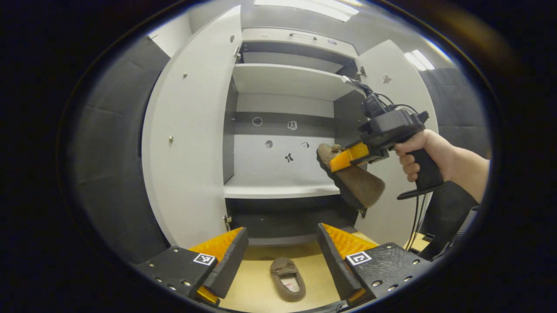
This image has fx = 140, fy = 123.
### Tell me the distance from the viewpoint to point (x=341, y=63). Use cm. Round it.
Estimated at 46 cm.

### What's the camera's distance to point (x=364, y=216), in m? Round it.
I'd estimate 0.39 m.

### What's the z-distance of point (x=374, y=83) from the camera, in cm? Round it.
That's 33 cm.

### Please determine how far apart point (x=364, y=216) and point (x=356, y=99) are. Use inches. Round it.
~20 in

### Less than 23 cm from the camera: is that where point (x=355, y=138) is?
No

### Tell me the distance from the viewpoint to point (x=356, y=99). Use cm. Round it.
45 cm.

